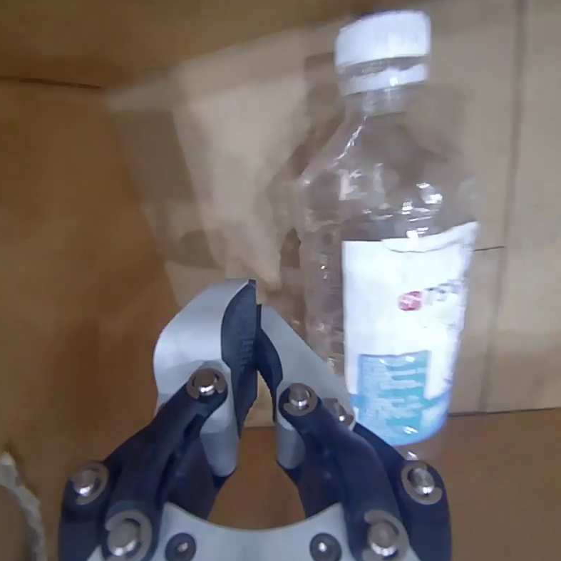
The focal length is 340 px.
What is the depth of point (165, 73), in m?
0.148
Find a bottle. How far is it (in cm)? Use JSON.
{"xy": [385, 199], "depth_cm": 11.2}
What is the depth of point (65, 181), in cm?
12.7
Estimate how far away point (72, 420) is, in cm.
11.6
